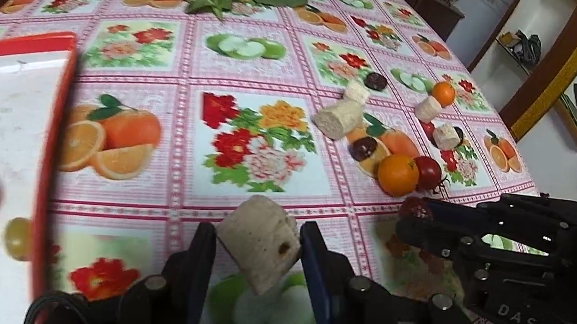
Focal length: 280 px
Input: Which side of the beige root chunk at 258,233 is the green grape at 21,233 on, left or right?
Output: left
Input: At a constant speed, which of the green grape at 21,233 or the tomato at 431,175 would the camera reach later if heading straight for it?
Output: the tomato
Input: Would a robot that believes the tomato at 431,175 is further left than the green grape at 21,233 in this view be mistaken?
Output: yes
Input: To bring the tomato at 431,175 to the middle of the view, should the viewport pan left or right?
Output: right
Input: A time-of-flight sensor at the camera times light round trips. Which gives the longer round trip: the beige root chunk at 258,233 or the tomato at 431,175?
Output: the tomato
